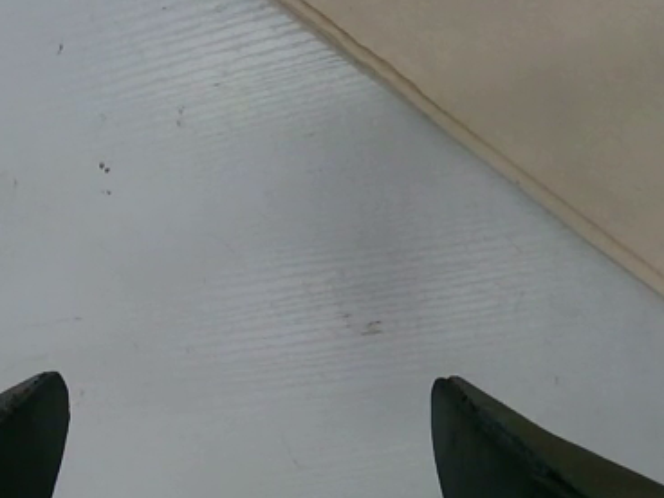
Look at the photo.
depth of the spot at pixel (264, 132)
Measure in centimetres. 29.5 centimetres
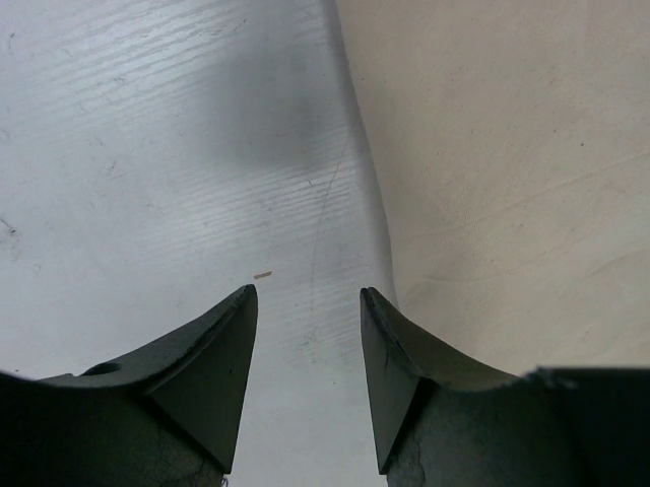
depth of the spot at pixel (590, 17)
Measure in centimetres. 17.7 centimetres
